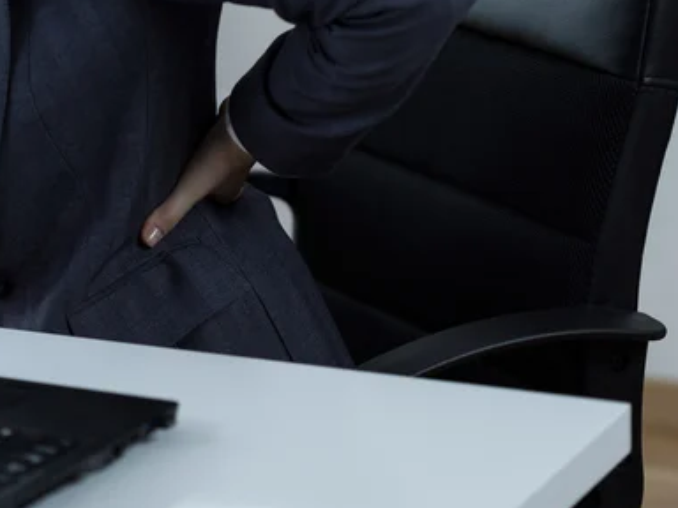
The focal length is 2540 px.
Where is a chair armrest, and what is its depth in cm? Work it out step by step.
Location: (516, 336)
Opposite edges: (361, 367), (657, 321)
Size in pixels = sqrt((657 - 361)^2 + (367 - 321)^2) = 300 px
Real size ≈ 26.4 cm
Distance = focal length * real size / size in pixels = 2540 * 26.4 / 300 = 223.5 cm
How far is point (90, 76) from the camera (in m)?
2.17
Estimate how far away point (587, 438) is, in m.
1.78
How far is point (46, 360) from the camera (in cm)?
195.7
